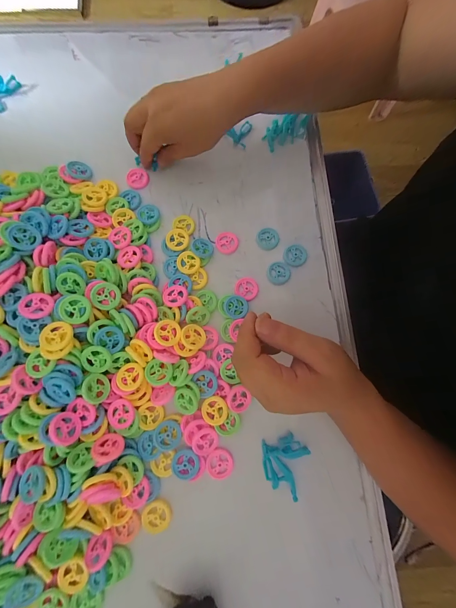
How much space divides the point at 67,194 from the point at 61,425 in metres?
0.275

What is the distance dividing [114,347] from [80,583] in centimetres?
22.6

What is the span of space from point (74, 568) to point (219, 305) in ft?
0.995

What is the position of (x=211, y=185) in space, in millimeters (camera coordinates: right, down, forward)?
(-23, -166, 343)

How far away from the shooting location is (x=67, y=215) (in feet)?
0.978

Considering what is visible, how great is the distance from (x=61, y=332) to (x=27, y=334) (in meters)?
0.037

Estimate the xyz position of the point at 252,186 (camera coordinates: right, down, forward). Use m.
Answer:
(0.034, -0.166, 0.347)

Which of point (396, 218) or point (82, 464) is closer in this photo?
point (82, 464)

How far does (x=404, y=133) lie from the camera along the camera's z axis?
95.5 centimetres

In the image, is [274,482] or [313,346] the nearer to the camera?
[313,346]

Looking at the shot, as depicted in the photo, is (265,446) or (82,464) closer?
(82,464)

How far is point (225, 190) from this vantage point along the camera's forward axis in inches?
13.57

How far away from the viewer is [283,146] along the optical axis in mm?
362

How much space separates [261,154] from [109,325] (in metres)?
0.314

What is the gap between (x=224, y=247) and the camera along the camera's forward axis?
32.3 centimetres

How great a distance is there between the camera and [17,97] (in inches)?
14.30

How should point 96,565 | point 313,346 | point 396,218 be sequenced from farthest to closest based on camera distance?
point 396,218, point 96,565, point 313,346

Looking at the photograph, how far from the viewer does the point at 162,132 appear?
0.269 metres

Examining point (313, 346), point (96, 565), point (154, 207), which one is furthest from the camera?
point (154, 207)

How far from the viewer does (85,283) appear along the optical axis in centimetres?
27.3

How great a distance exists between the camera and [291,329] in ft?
0.658

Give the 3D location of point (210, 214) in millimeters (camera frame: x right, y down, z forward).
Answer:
(-24, -121, 333)

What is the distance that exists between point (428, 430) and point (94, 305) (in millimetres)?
504
